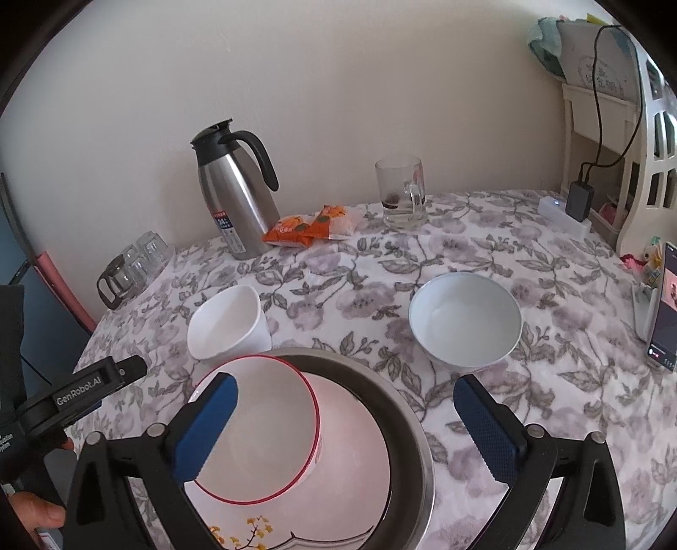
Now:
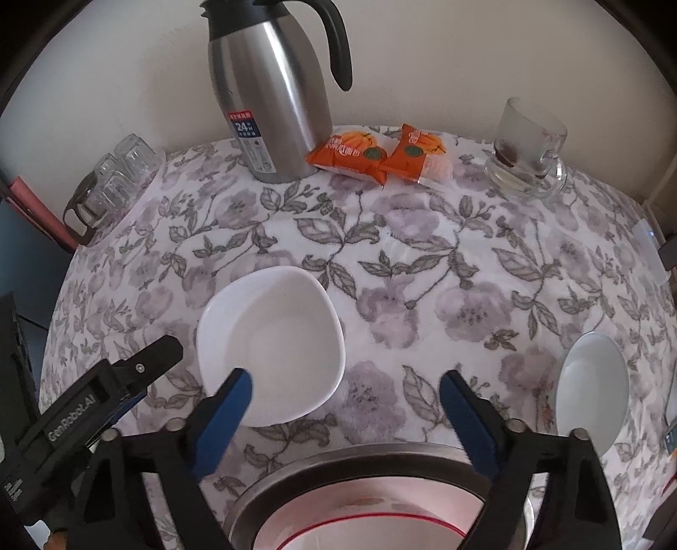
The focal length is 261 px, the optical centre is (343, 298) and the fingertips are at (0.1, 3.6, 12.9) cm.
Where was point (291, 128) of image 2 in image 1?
[250, 219]
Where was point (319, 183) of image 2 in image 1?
[272, 254]
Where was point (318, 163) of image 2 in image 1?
[269, 241]
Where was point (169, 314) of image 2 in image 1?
[176, 339]
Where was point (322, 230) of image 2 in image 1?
[269, 277]
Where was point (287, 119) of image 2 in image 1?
[247, 213]
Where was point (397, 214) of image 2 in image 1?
[314, 259]
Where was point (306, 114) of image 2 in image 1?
[259, 210]
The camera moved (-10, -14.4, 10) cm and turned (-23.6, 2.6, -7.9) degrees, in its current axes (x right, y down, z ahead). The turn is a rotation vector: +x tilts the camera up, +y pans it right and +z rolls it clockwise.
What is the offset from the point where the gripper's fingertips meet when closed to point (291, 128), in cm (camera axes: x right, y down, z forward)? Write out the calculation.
Same point in image 1: (250, 219)
Lens distortion: too large to triangulate
Depth by eye ≈ 24.2 cm
Right of the camera ≈ -5.8 cm
Down from the camera ≈ -19.0 cm
Offset = (right, down, depth) − fingertips = (-5.8, -19.0, 24.2) − (0.1, 3.6, 12.9) = (-5.9, -22.6, 11.3) cm
Between the fingers? no
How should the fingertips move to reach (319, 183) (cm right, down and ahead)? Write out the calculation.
Same point in image 1: (272, 254)
Lens distortion: too large to triangulate
Depth by eye ≈ 30.0 cm
Right of the camera ≈ -3.0 cm
Down from the camera ≈ -14.2 cm
Offset = (right, down, depth) − fingertips = (-3.0, -14.2, 30.0) − (0.1, 3.6, 12.9) = (-3.1, -17.8, 17.1) cm
Between the fingers? no
